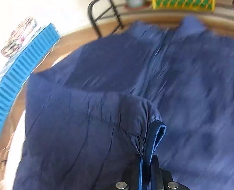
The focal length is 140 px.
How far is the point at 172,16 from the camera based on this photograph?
41.51 inches

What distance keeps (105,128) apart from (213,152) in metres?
0.144

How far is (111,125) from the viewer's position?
192mm

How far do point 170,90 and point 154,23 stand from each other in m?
1.073

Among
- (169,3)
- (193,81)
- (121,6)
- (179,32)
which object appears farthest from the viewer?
(121,6)

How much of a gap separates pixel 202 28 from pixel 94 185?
379mm

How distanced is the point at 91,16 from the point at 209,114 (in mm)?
957

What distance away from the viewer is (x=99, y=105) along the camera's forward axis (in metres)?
0.220

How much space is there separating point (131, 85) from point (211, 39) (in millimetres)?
204

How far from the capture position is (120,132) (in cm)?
17.8

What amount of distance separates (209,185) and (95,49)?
37.5cm

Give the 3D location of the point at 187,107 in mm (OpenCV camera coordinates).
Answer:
(90, 15, 165)

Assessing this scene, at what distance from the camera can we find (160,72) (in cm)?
22.4

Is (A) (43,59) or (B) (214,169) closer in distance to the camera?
(B) (214,169)

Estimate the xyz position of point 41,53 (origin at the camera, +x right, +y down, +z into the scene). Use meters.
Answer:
(-1.034, -0.597, 1.650)

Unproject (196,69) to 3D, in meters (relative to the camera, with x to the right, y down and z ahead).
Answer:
(0.128, -0.047, 0.201)

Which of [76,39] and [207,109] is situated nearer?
[207,109]

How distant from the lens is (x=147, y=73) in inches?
9.09

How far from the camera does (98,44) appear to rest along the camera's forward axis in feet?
1.239

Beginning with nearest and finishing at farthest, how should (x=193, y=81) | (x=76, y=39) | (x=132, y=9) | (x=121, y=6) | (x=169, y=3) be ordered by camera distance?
(x=193, y=81), (x=169, y=3), (x=132, y=9), (x=121, y=6), (x=76, y=39)

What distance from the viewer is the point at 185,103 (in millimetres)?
170

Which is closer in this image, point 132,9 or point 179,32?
point 179,32

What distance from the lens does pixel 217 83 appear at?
0.172m
